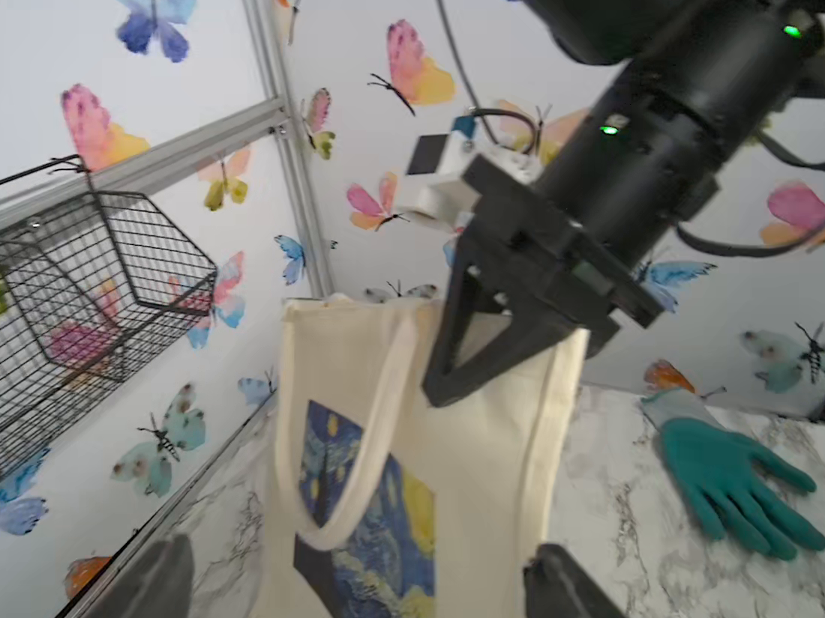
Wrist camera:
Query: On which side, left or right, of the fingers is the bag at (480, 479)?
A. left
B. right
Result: B
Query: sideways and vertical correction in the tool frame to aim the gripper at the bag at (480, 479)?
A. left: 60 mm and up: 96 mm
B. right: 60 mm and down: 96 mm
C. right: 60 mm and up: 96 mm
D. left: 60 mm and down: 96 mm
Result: B
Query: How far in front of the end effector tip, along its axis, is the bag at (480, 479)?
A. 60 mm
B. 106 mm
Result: B
